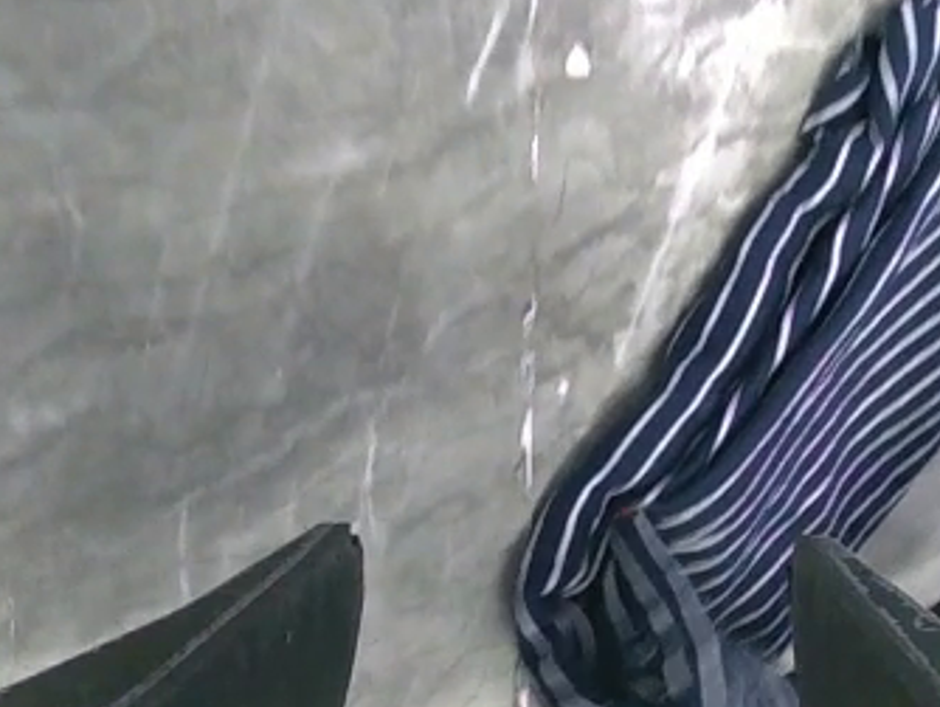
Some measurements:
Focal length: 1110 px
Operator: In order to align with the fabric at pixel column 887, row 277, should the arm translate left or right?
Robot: right
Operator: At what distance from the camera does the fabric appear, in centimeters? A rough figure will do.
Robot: about 25 cm
